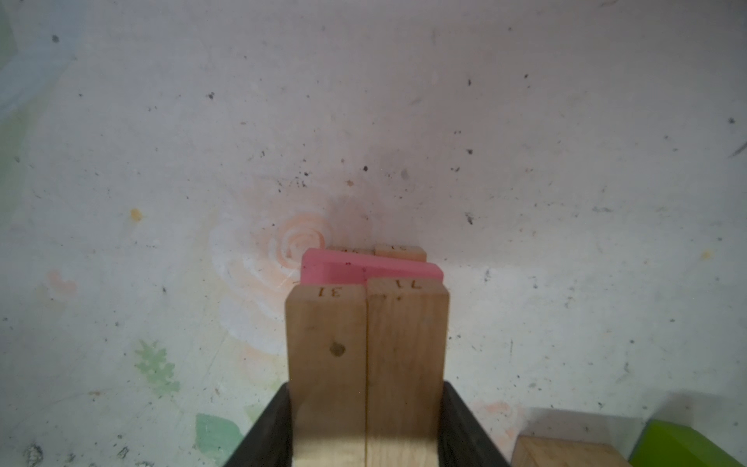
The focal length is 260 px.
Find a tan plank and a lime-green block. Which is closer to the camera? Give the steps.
Tan plank: pixel (408, 304), depth ≈ 7.7 cm
Lime-green block: pixel (670, 445), depth ≈ 14.6 cm
Compare the depths: 7.7 < 14.6
Closer: tan plank
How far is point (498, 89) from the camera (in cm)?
12.3
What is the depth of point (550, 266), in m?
0.139
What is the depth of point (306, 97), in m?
0.124
